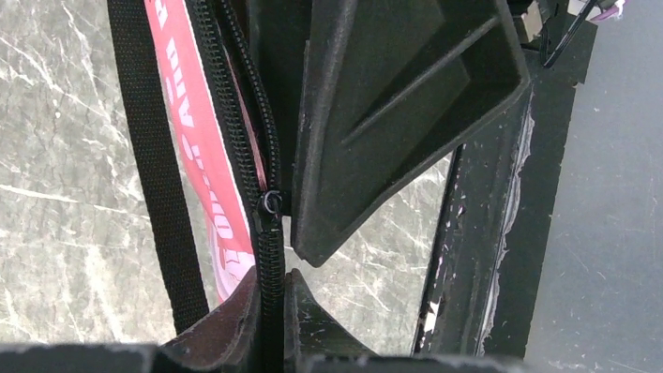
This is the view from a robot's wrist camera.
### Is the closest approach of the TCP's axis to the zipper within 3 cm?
no

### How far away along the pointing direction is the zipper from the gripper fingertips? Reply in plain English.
Approx. 3.7 cm.

